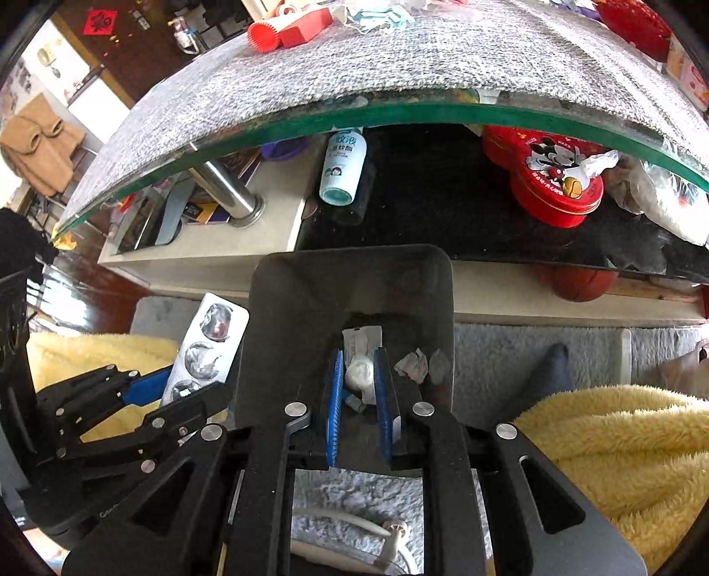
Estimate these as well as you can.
A string stretched from the point at 300,483 to the point at 516,311 would measure 454 millimetres.
The point at 300,483 appears at a camera distance of 389 millimetres.
The point at 447,225 and the point at 213,86 are 257 millimetres apart.
Measured from the camera, the point at 357,522 is 290 millimetres away.
